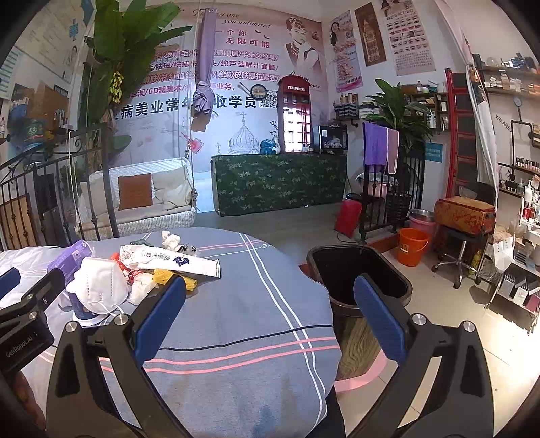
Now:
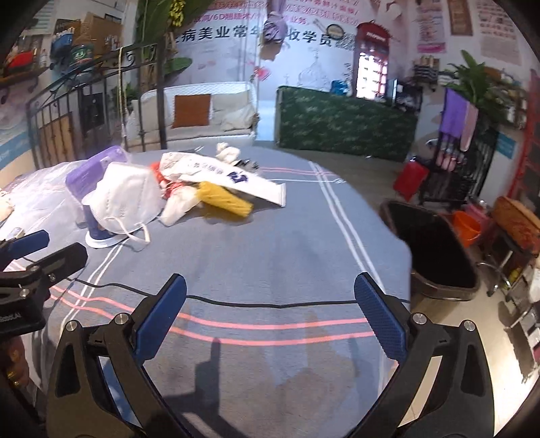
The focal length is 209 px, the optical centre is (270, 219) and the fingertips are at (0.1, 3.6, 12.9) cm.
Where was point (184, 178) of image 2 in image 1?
[140, 266]
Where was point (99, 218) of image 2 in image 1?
[84, 303]
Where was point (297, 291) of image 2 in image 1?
[236, 333]
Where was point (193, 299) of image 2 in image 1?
[165, 350]
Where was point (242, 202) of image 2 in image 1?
[187, 280]
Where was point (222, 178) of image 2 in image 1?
[170, 263]
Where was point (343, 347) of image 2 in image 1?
[270, 364]
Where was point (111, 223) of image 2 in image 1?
[94, 306]
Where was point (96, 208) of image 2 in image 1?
[80, 295]
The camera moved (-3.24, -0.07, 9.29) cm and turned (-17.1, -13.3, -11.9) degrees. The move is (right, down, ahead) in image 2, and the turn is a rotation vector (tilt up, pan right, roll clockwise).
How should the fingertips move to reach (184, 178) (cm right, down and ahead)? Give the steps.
In image 1: (140, 266)
Lens distortion: too large to triangulate
Depth by eye ≈ 29.5 cm
Right of the camera ≈ -13.3 cm
Down from the camera ≈ -6.3 cm
Offset = (right, down, depth) - fingertips = (-13.3, -6.3, 29.5) - (0.1, 3.6, 12.9) = (-13.4, -9.9, 16.6) cm
If I closed now, would that point be between the fingertips? no
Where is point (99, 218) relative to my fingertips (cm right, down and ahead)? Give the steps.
In image 1: (84, 303)
Lens distortion: too large to triangulate
Depth by eye ≈ 18.6 cm
Right of the camera ≈ -20.5 cm
Down from the camera ≈ -0.1 cm
Offset = (right, down, depth) - fingertips = (-20.5, -0.1, 18.6) - (0.1, 3.6, 12.9) = (-20.6, -3.7, 5.7) cm
If I closed now, would that point be between the fingertips? no
